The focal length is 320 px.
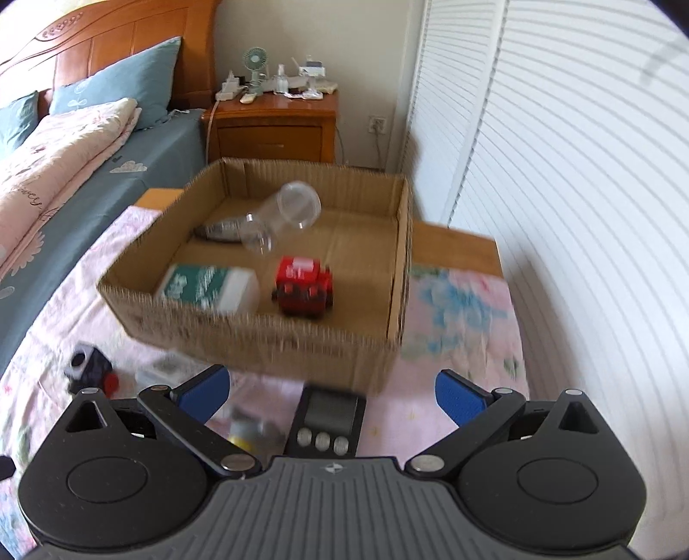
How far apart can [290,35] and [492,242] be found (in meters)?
1.247

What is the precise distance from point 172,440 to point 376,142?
5.169 feet

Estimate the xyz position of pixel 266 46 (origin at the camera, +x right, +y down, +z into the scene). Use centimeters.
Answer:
(-28.1, -105.8, 103.8)

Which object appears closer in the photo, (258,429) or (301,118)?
(258,429)

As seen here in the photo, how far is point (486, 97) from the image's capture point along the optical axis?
52.9 centimetres

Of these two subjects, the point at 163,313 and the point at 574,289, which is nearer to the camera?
the point at 163,313

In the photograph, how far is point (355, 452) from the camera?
219 mm

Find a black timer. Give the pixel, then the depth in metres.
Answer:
(330,420), 0.235 metres

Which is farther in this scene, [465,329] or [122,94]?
[122,94]

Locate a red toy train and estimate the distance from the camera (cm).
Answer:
[304, 287], 27.4 cm

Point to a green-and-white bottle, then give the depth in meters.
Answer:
[207,287], 0.254 meters

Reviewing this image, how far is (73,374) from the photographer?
19.6 centimetres

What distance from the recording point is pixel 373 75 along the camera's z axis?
3.805ft

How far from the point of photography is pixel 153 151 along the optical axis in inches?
30.76

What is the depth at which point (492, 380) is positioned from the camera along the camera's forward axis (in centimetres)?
26.4

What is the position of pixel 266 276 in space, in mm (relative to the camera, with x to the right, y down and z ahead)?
(-68, -20, 323)

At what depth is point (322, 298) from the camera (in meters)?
0.270

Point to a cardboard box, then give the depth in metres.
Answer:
(259,332), 0.212 metres

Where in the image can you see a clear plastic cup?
[282, 216]

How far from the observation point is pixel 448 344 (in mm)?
292

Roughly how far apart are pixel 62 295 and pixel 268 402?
0.318 m

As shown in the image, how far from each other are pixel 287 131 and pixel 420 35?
0.734 metres
